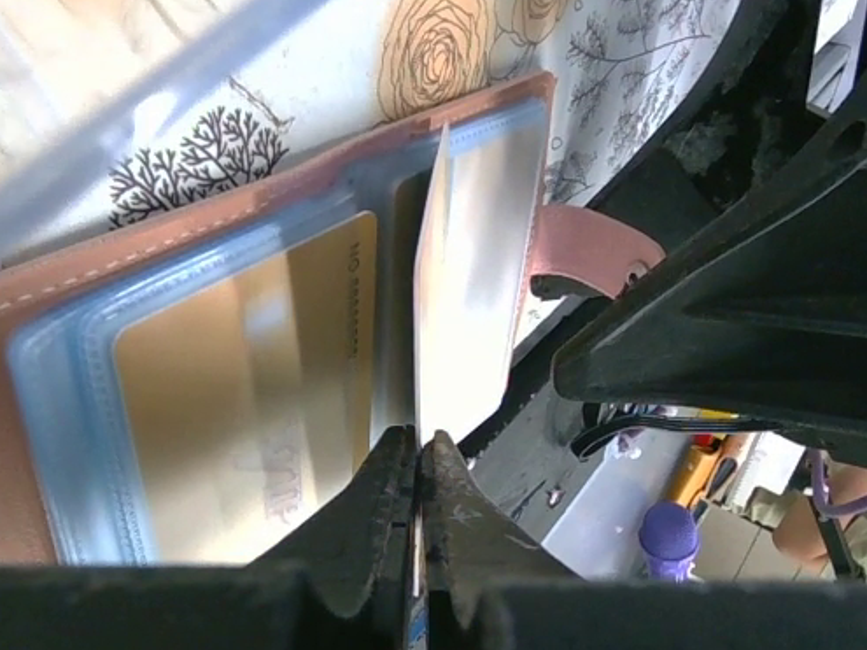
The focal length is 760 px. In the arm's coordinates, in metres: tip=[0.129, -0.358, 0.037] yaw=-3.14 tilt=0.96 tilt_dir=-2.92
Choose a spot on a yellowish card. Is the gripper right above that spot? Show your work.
Yellowish card: at (249, 363)
Spot straight below the gripper: (319, 393)
Error right in the image ≈ -0.017 m
Error up in the image ≈ 0.020 m
Image right, in the arm's axes = (cos(yaw), sin(yaw)) = (cos(-3.14), sin(-3.14)) = (-1.000, -0.002)
Image up, in the arm's axes = (-sin(yaw), cos(yaw)) = (0.002, -1.000)
Move = error right × image right + error up × image up = -0.017 × (-1.000, -0.002) + 0.020 × (0.002, -1.000) = (0.017, -0.020) m
Target = tip + move = (0.129, -0.358) + (0.017, -0.020) = (0.146, -0.378) m
Distance to move = √(0.017² + (-0.020)²) = 0.026 m
Lined up (within 0.02 m)? 0.026 ≥ 0.02, so no
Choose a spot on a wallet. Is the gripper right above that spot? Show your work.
Wallet: at (146, 398)
Spot straight below the gripper: (319, 393)
Error right in the image ≈ -0.038 m
Error up in the image ≈ 0.027 m
Image right, in the arm's axes = (cos(yaw), sin(yaw)) = (cos(-3.14), sin(-3.14)) = (-1.000, -0.002)
Image up, in the arm's axes = (-sin(yaw), cos(yaw)) = (0.002, -1.000)
Move = error right × image right + error up × image up = -0.038 × (-1.000, -0.002) + 0.027 × (0.002, -1.000) = (0.038, -0.027) m
Target = tip + move = (0.129, -0.358) + (0.038, -0.027) = (0.167, -0.385) m
Distance to move = √(0.038² + (-0.027)²) = 0.047 m
Lined up (within 0.02 m)? 0.047 ≥ 0.02, so no
